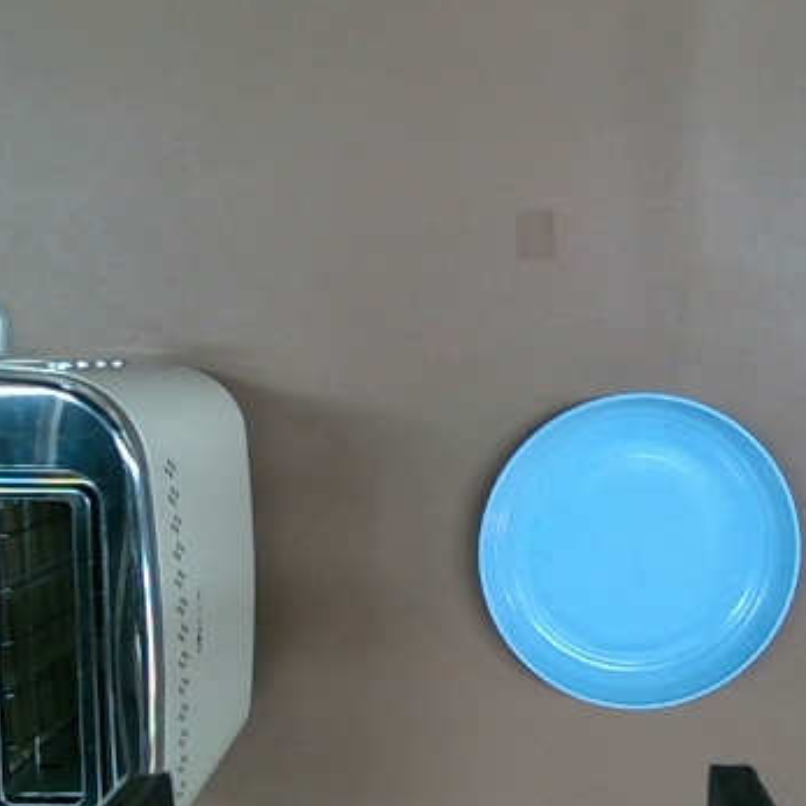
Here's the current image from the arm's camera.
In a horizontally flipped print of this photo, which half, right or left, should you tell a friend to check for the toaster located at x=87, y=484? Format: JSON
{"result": "right"}
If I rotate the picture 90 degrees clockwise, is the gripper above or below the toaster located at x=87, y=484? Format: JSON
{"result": "below"}
